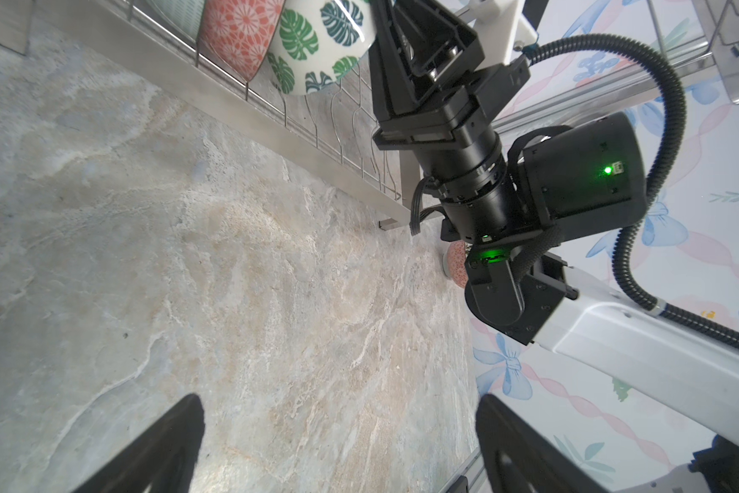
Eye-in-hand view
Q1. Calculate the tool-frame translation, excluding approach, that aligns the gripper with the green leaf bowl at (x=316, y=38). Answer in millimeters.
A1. left: 14 mm, up: 115 mm

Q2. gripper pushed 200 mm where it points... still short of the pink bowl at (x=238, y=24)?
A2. no

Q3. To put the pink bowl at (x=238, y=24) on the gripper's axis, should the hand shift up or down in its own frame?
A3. up

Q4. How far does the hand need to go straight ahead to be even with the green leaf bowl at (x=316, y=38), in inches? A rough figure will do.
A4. 6 in

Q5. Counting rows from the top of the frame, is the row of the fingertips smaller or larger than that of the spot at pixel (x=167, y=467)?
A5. smaller

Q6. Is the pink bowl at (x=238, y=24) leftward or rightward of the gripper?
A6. left

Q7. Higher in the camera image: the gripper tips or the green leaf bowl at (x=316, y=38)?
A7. the green leaf bowl at (x=316, y=38)

